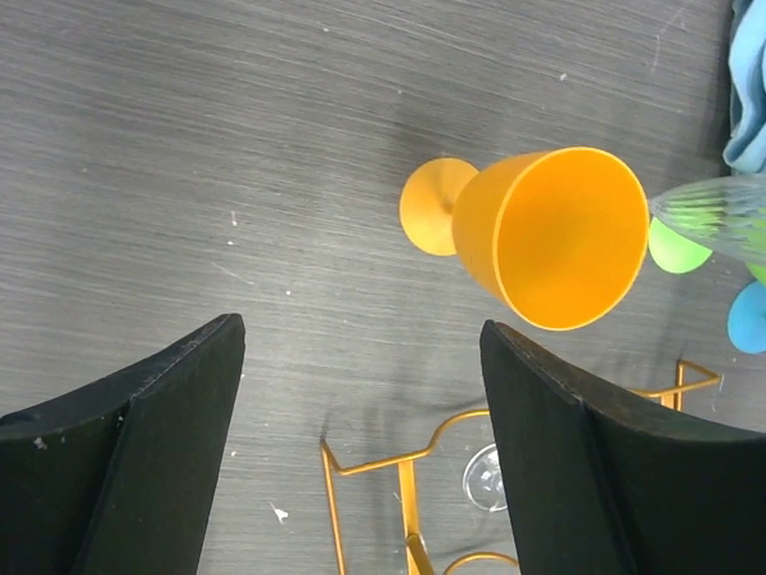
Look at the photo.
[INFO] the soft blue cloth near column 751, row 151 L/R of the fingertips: right
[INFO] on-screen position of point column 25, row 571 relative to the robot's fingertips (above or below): below
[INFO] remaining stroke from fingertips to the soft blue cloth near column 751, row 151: 24.8 centimeters
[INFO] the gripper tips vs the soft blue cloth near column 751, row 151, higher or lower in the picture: lower
